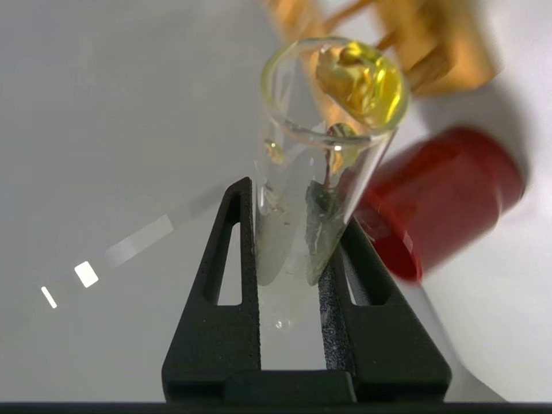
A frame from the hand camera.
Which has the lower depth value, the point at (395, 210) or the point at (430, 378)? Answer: the point at (430, 378)
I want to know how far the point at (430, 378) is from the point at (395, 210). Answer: 6.4 inches
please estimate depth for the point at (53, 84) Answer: 13.9 inches
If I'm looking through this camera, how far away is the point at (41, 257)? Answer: 14.8 inches
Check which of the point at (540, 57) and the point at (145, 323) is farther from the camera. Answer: the point at (145, 323)
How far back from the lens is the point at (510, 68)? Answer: 8.2 inches
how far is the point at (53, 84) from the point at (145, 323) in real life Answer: 10.7 inches
